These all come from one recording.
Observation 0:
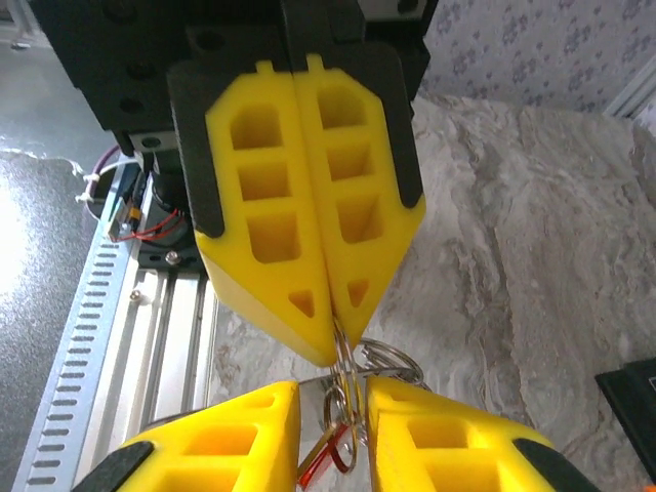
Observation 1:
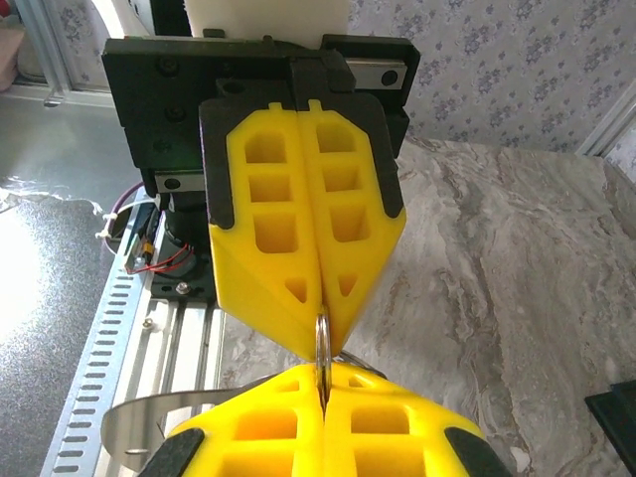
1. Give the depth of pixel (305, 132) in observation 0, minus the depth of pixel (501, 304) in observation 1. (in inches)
-15.9 in
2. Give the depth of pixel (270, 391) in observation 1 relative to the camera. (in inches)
about 3.1 in
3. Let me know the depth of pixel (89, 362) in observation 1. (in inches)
about 14.5 in
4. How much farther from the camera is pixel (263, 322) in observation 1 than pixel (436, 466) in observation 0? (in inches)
1.6 in
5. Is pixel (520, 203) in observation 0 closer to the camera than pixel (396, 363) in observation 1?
no
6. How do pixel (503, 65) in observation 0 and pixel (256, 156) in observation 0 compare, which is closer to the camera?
pixel (256, 156) in observation 0
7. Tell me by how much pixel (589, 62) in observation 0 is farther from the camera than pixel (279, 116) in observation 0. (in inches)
about 24.2 in
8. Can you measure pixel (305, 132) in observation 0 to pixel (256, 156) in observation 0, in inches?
about 0.5 in
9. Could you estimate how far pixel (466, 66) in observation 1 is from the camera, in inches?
about 26.5 in
